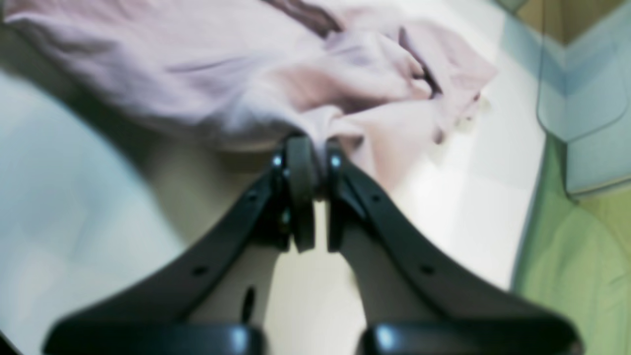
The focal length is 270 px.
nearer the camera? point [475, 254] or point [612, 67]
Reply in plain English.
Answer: Point [475, 254] is closer.
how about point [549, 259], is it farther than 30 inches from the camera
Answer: no
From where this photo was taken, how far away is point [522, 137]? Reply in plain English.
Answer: 16 inches, roughly.
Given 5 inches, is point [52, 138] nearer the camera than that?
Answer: no
